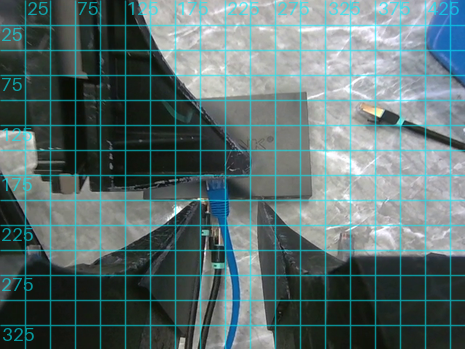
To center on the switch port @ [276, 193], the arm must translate right.
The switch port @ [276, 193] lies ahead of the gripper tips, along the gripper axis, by 0.07 m.
